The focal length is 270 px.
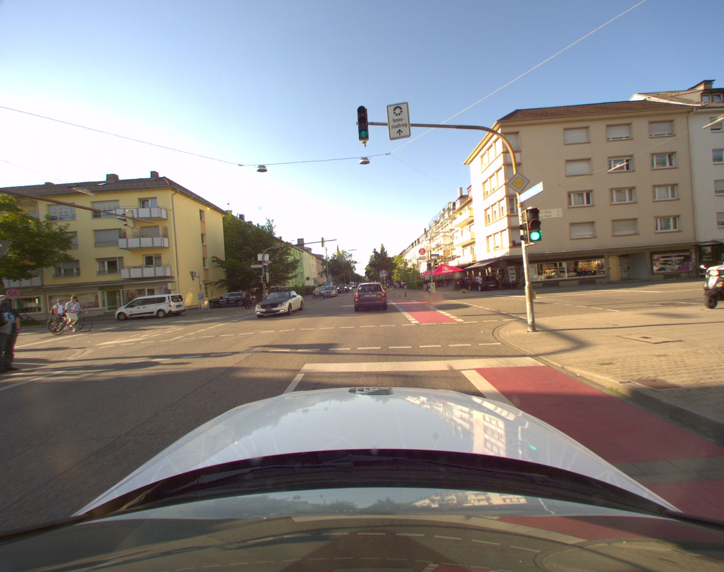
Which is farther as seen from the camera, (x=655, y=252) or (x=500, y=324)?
(x=655, y=252)

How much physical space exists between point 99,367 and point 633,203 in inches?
1394

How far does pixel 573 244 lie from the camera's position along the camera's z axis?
2374cm

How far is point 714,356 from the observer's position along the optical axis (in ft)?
13.4

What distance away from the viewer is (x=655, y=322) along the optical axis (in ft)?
22.3

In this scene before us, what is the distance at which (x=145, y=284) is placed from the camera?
26596 millimetres

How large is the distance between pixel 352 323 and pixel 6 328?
29.5 feet

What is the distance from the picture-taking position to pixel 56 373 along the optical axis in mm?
5998

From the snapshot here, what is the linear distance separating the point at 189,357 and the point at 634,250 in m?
33.0

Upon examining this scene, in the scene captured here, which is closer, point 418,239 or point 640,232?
point 640,232

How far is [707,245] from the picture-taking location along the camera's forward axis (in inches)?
932

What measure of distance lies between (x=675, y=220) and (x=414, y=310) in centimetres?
2850

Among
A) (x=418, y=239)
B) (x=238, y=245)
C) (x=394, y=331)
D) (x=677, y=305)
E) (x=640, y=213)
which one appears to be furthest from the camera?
(x=418, y=239)

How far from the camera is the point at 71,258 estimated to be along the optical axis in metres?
23.4

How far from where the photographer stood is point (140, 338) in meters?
10.4

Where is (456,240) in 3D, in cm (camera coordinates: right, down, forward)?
(1294, -620, 3900)

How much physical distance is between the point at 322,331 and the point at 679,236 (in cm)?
3305

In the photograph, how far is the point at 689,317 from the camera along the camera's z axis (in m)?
6.99

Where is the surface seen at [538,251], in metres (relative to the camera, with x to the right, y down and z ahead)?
(15.05, -2.87, 23.73)

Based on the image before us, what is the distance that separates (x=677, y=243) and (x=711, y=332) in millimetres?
26048

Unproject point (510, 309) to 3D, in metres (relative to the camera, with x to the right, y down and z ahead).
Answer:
(6.00, 1.03, 11.37)

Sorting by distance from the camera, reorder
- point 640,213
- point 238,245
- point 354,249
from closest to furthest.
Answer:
point 640,213
point 238,245
point 354,249
